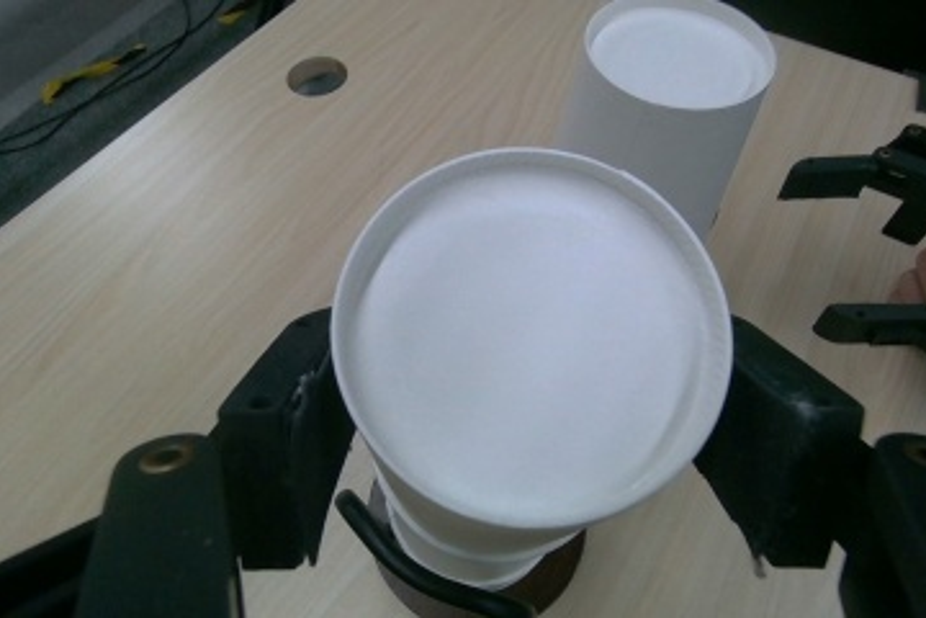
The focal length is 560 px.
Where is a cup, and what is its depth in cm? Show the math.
Position in the image: (675, 73)
Endpoints: (579, 66), (746, 134)
Apparent size = sqrt((746 - 579)^2 + (134 - 66)^2) = 180 px
True size: about 5.1 cm
Distance = focal length * true size / apparent size = 560 * 5.1 / 180 = 15.9 cm
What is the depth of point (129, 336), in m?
0.34
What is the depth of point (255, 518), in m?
0.07
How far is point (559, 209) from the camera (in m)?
0.08
